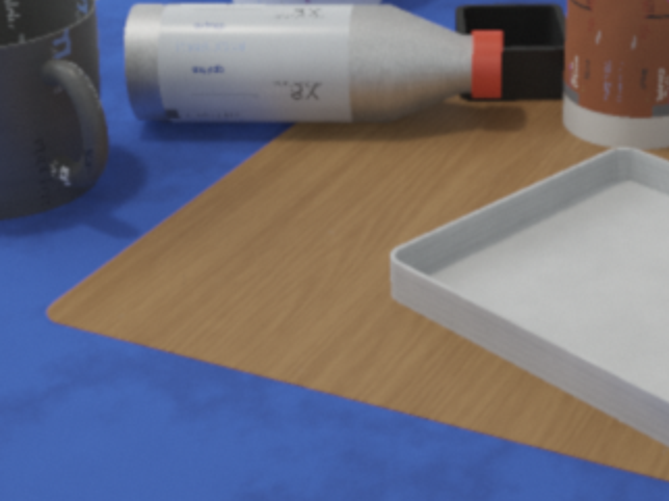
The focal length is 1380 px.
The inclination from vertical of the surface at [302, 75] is 9 deg.
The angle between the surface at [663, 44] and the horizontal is 90 deg.
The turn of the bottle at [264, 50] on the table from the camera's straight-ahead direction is 82 deg.
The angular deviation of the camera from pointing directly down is 62 deg.
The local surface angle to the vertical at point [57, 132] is 6 deg.
